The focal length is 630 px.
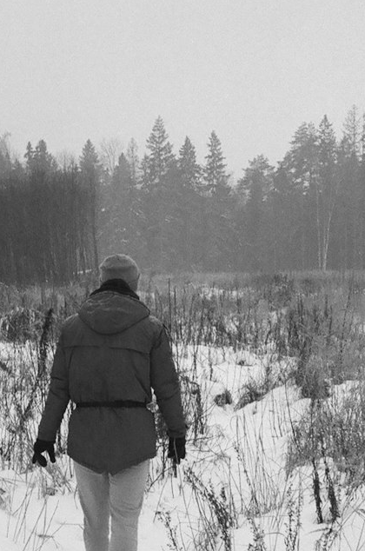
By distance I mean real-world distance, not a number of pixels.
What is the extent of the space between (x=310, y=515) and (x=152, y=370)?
5.90 ft

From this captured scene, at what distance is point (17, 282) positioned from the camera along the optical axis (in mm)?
23653

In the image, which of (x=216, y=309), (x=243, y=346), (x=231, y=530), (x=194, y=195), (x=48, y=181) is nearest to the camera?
(x=231, y=530)

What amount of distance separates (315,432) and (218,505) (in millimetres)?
2352

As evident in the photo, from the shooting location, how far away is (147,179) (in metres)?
57.9

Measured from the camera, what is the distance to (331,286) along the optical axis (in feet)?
63.3

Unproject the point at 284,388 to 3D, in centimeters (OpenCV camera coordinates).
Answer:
(127, 144, 810)

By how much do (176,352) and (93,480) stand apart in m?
6.25

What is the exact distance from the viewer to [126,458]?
10.6 feet

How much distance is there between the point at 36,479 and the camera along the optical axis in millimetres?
5077

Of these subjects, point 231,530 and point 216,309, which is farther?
point 216,309

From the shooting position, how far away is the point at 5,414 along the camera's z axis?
20.0 ft

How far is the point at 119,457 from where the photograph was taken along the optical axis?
3.23 metres

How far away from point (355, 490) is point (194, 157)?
56068mm

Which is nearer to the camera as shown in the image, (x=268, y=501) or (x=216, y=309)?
(x=268, y=501)

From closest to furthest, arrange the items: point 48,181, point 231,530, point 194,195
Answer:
point 231,530 < point 48,181 < point 194,195

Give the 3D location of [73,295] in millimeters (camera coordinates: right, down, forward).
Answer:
(-2539, 486, 14537)

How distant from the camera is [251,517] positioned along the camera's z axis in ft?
14.2

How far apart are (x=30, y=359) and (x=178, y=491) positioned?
3.59 m

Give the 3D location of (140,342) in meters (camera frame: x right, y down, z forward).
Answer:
(-0.23, 0.36, 3.35)

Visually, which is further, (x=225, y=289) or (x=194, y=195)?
(x=194, y=195)

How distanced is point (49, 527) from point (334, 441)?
8.39 ft

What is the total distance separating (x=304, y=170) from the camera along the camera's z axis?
5536 cm
